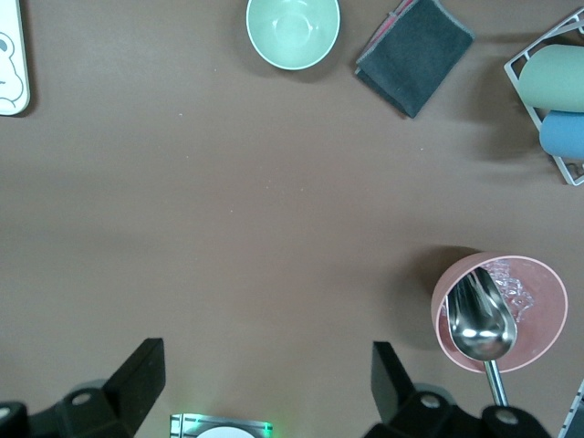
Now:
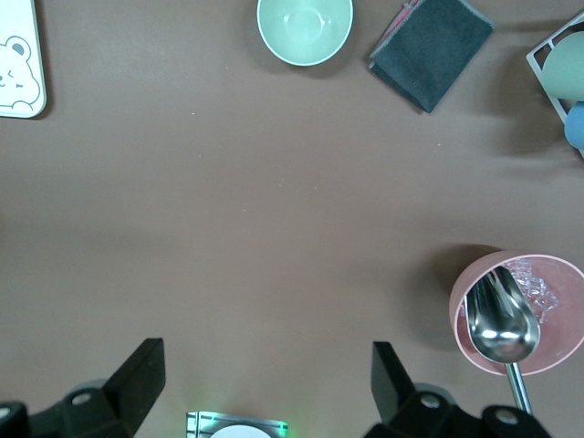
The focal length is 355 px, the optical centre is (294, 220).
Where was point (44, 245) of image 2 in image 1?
[25, 246]
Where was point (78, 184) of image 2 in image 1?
[62, 184]
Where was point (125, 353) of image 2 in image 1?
[108, 355]
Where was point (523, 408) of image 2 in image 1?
[503, 404]
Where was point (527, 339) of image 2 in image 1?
[505, 338]
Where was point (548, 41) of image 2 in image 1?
[524, 52]
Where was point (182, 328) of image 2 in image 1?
[167, 330]
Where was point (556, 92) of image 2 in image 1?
[531, 101]
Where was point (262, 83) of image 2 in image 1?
[250, 86]
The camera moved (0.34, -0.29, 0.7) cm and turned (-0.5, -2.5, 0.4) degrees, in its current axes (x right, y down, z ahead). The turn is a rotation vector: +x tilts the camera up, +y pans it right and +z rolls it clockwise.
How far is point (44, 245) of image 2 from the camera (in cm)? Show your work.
In image 1: (25, 246)
Lens distortion: small
Corrected for the turn = (25, 246) rotated by (0.5, 2.5, -0.4) degrees = (49, 244)
Disparity in x = 49 − 44 = 5 px, too small to triangulate
Estimated depth ≈ 59.1 cm
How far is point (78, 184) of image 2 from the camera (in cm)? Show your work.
In image 1: (62, 184)
Lens distortion: small
Corrected for the turn = (62, 184) rotated by (0.5, 2.5, -0.4) degrees = (83, 183)
Disparity in x = 83 − 78 = 5 px, too small to triangulate
Estimated depth ≈ 56.1 cm
